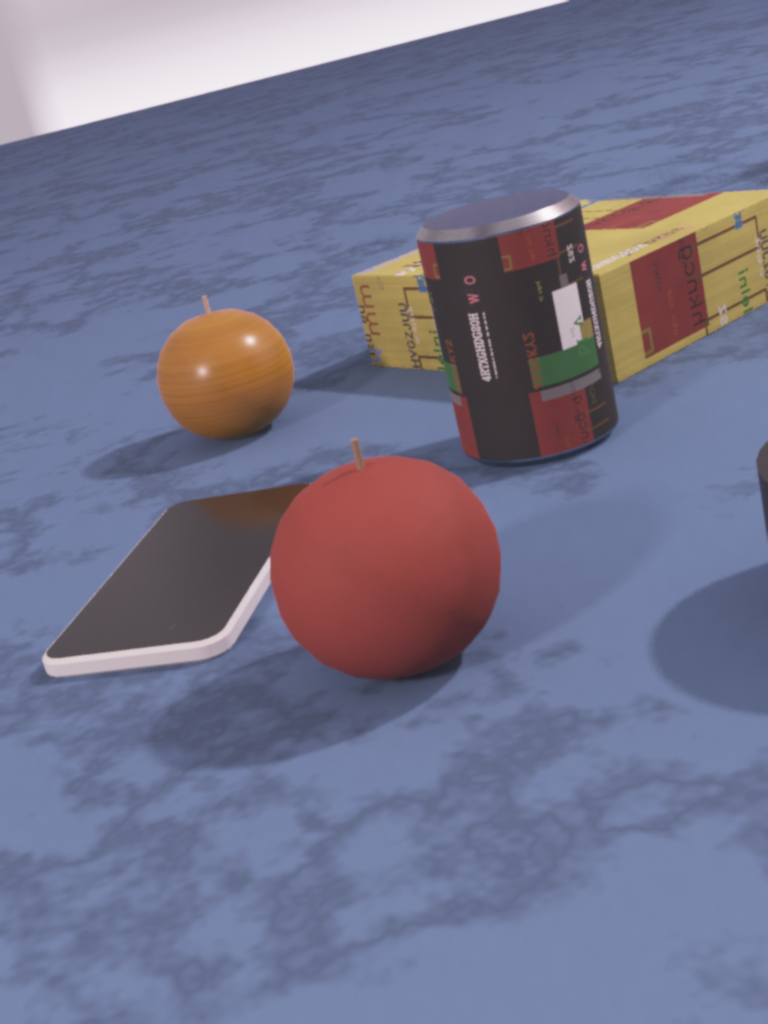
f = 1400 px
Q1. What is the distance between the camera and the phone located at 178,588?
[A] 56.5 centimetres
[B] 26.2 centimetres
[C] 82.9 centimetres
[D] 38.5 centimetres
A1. [A] 56.5 centimetres

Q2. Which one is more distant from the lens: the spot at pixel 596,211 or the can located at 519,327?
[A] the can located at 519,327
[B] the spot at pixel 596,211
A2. [B] the spot at pixel 596,211

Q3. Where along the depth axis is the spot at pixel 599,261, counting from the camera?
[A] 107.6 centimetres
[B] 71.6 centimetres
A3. [B] 71.6 centimetres

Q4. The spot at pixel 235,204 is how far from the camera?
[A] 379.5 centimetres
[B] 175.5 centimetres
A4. [B] 175.5 centimetres

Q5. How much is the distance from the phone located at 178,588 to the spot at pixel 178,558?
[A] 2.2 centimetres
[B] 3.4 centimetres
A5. [B] 3.4 centimetres

